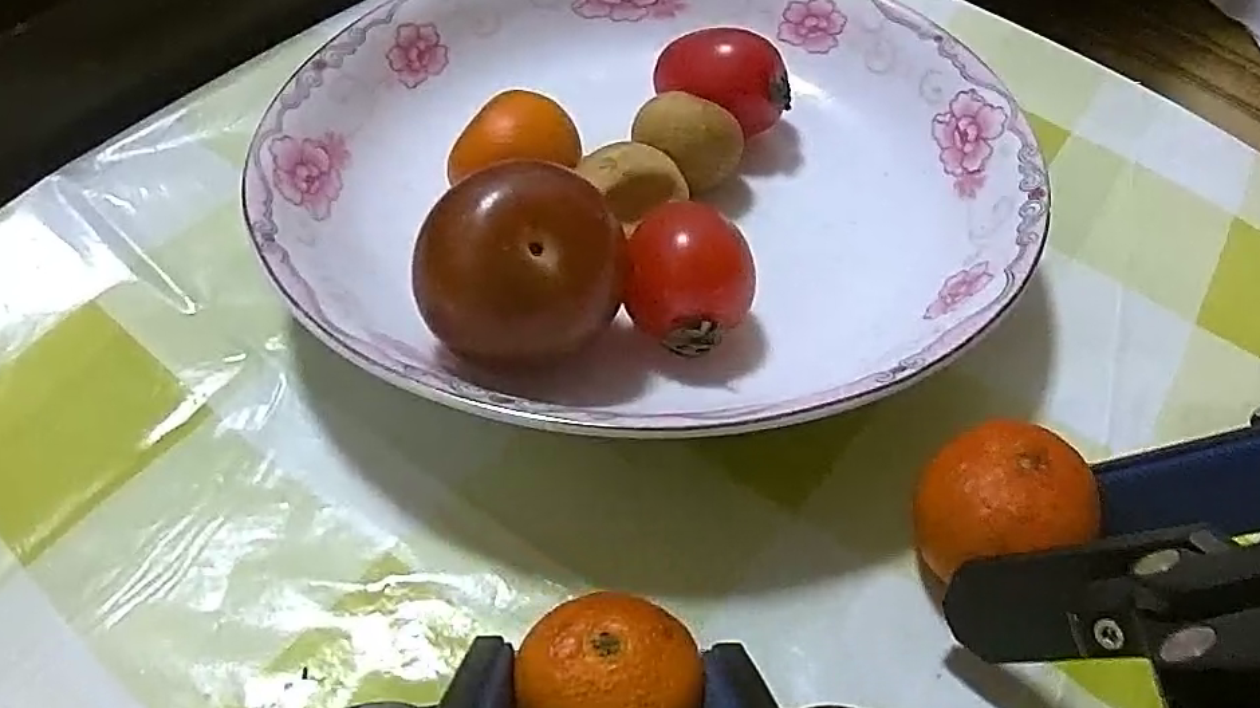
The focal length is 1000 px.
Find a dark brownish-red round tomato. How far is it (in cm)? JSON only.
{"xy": [515, 260], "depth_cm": 17.5}
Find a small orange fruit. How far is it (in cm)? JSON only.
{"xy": [515, 134], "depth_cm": 21.6}
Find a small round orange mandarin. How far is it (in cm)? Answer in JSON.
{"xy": [610, 680], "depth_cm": 13.7}
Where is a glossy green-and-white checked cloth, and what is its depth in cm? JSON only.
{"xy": [62, 441], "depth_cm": 19.9}
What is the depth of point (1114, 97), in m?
0.277
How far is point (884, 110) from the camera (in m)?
0.248
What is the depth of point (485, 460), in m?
0.199
